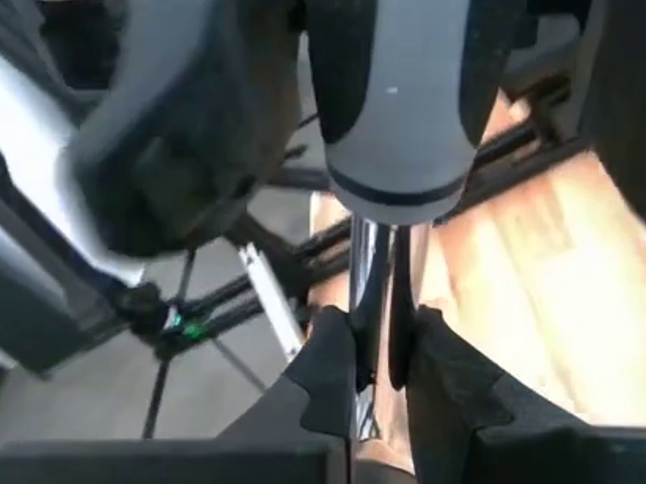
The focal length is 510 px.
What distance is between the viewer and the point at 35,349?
9.465 feet

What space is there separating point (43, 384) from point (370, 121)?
3533 mm

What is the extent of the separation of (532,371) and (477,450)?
15.59 inches

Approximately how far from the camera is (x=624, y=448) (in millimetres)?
36

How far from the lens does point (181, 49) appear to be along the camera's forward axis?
6.0 cm

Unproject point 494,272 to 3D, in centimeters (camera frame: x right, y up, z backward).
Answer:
(17.0, -3.0, -50.2)

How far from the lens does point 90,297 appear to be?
27.25 inches

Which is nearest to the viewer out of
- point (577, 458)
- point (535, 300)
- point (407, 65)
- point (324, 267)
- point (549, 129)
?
point (577, 458)

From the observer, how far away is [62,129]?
2.697 meters

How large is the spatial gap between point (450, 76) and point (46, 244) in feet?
2.351

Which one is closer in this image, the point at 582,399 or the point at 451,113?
the point at 451,113

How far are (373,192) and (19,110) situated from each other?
2970 mm

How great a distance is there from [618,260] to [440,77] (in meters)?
0.435

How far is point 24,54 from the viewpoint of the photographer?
1.458 feet

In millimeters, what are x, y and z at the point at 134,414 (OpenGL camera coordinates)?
(-847, -774, -2289)

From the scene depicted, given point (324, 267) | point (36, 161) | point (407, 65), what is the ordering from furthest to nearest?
point (36, 161) → point (324, 267) → point (407, 65)

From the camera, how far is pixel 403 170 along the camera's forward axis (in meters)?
0.072

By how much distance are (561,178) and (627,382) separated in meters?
0.228

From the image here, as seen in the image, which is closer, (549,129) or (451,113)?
(451,113)

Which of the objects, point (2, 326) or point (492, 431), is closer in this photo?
point (492, 431)

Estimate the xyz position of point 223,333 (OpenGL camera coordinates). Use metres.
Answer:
(-0.145, -0.136, -0.753)

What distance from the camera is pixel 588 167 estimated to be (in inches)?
19.82

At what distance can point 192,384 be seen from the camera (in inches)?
83.96
